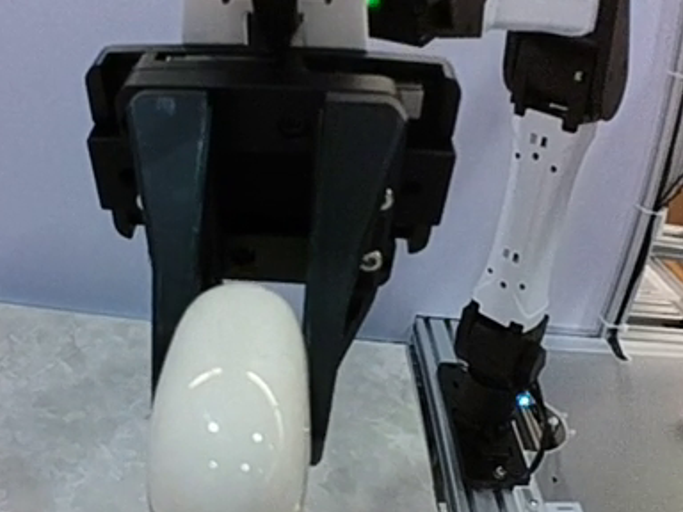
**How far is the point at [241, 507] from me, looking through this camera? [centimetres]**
6.7 cm from the camera.

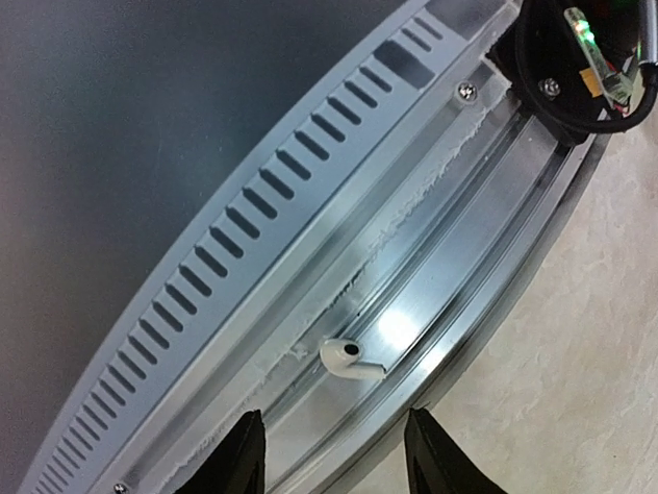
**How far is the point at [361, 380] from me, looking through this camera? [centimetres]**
15.4 cm from the camera.

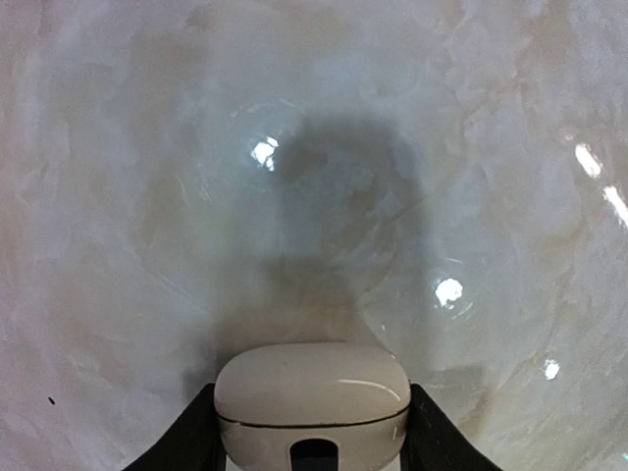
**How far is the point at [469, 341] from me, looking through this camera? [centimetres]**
9.6 cm from the camera.

